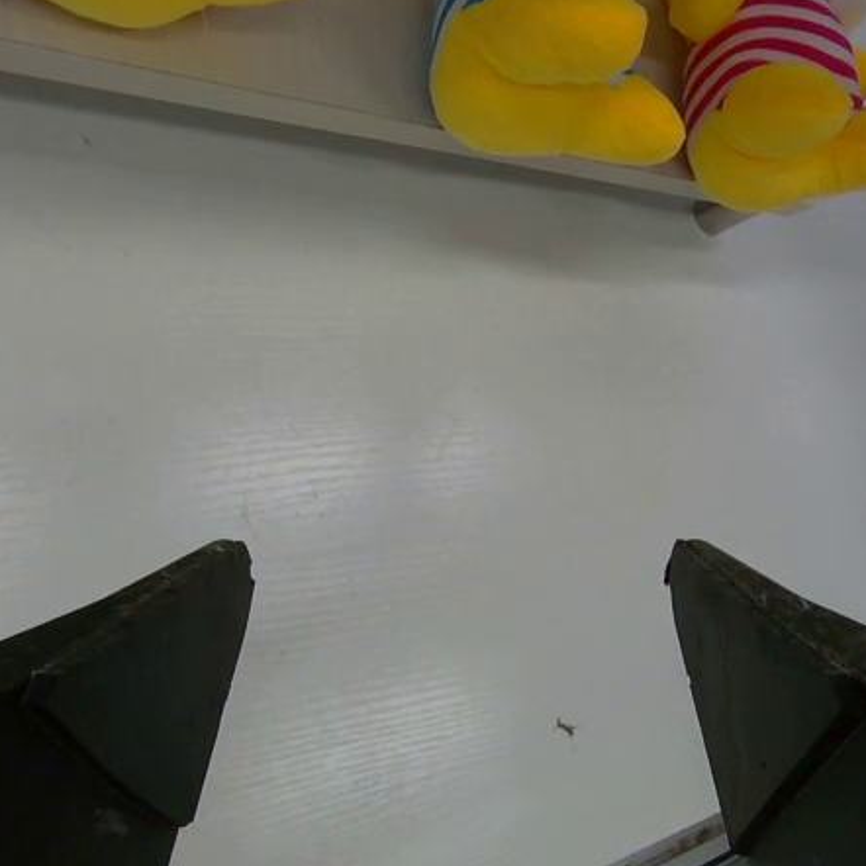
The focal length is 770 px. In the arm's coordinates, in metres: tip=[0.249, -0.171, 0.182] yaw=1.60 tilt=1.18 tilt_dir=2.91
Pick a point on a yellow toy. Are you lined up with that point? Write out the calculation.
Yellow toy: at (533, 79)
Spot straight below the gripper: (231, 598)
Offset right in the image ≈ 0.058 m
Offset up in the image ≈ 0.169 m
Image right, in the arm's axes = (cos(yaw), sin(yaw)) = (cos(1.60), sin(1.60)) = (-0.029, 1.000)
Image up, in the arm's axes = (-sin(yaw), cos(yaw)) = (-1.000, -0.029)
Move = offset right · image right + offset up · image up = 0.058 · (-0.029, 1.000) + 0.169 · (-1.000, -0.029) = (-0.171, 0.053) m
Target = tip + move = (0.249, -0.171) + (-0.171, 0.053) = (0.078, -0.118) m
Length of the move = √((-0.171)² + 0.053²) = 0.179 m
Lined up (within 0.02 m)? 0.179 ≥ 0.02, so no
